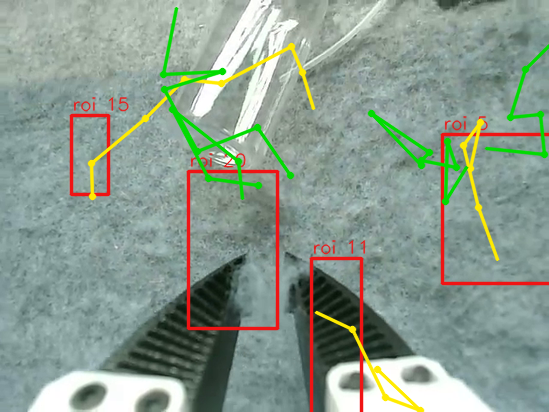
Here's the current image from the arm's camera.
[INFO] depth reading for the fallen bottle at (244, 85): 18.6 cm
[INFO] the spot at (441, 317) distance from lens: 14.3 cm
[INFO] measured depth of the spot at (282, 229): 16.3 cm
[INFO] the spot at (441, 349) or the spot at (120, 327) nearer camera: the spot at (441, 349)
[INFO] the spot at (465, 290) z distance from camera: 14.4 cm
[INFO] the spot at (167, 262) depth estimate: 16.7 cm
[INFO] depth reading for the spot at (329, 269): 15.4 cm
